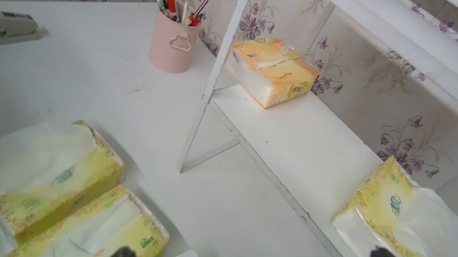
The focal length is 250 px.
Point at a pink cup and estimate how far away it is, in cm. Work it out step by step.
Position in the image: (175, 37)
Edge pixels: (168, 72), (177, 22)
Size in pixels = √((177 − 168)² + (72 − 22)²) = 51 px
Actual size ≈ 10.6 cm
Distance = focal length × actual size / size in pixels = 250 × 10.6 / 51 = 52.0 cm
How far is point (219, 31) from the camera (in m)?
0.720
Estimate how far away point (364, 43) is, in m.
0.506
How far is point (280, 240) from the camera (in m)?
0.417
